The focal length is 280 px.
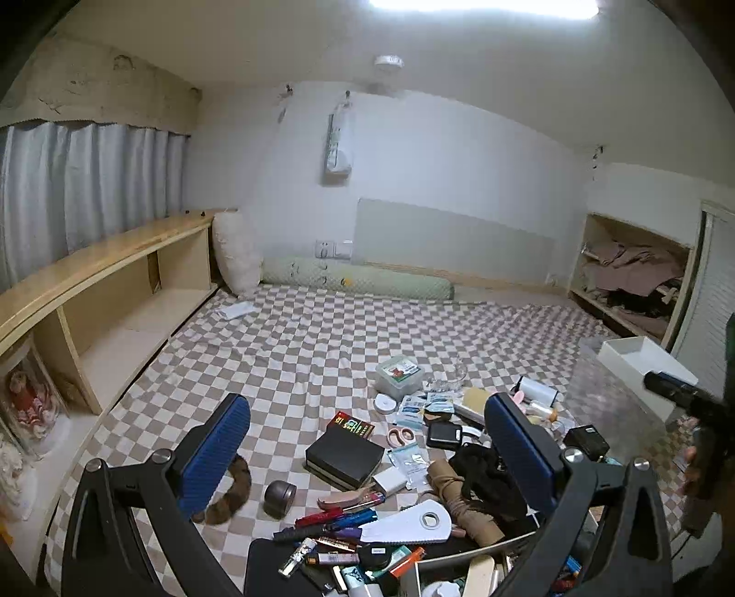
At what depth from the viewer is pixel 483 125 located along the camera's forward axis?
1.051 m

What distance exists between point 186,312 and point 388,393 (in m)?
0.683

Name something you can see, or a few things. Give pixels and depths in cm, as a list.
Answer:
- sachets (414,407): 61.7 cm
- checkered bedspread (299,331): 88.5 cm

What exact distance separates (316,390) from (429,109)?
1.245 meters

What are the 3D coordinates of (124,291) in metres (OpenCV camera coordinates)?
(-0.817, -0.078, 0.697)

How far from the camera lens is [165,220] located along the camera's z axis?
833mm

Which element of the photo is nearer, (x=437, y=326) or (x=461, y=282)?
(x=437, y=326)

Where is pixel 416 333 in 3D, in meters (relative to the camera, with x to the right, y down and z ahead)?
(0.183, 0.065, 0.985)

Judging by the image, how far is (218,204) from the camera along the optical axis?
1121mm

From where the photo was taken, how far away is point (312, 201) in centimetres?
117.5

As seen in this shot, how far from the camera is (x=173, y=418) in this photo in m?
0.461

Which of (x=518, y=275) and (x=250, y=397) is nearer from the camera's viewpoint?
(x=250, y=397)

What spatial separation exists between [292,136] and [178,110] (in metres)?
0.561

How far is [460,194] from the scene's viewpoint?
1.208 meters

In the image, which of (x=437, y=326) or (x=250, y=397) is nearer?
(x=250, y=397)

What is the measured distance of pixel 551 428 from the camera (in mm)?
536

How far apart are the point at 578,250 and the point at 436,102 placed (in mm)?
1223

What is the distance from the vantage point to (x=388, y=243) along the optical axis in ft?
4.241
